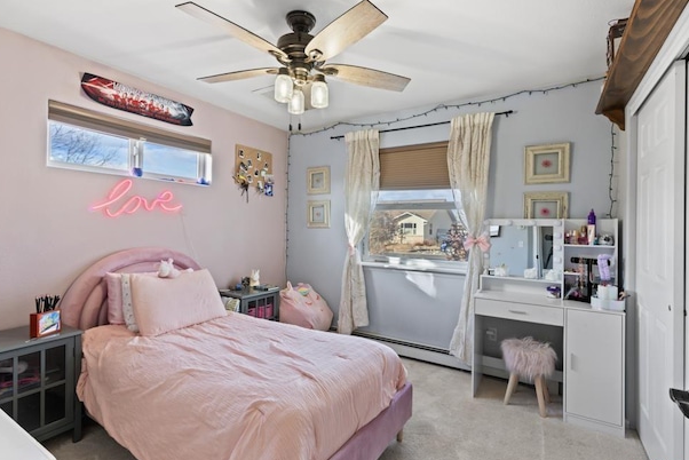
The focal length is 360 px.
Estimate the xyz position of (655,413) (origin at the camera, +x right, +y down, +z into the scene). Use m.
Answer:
(1.74, 1.03, 1.97)

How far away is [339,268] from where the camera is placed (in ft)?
13.9

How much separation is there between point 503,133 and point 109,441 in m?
3.80

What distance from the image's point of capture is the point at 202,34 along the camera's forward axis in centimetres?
240

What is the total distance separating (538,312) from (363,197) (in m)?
2.06

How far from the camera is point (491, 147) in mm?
3298

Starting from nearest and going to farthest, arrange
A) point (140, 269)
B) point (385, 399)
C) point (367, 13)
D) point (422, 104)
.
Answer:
point (367, 13)
point (385, 399)
point (140, 269)
point (422, 104)

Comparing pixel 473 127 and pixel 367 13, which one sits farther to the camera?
pixel 473 127

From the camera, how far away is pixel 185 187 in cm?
346

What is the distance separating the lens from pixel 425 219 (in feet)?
12.5

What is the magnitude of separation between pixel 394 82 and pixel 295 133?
255cm

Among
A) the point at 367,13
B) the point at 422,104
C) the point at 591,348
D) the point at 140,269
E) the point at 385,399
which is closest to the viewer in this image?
the point at 367,13

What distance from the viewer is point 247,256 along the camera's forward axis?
13.4 feet

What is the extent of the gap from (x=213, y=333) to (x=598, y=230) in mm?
2963

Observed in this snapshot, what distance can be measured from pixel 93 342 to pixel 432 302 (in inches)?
112

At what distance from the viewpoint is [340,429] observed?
1673mm

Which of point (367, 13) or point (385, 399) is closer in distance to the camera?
point (367, 13)

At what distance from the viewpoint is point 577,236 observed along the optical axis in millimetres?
2786

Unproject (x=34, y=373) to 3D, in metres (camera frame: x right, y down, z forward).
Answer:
(-1.85, 0.86, 2.16)

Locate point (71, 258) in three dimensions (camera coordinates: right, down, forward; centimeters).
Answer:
(-202, 21, 268)

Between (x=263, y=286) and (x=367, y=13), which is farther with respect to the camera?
(x=263, y=286)

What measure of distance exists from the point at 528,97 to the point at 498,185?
79cm

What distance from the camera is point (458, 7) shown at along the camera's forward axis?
2.03m
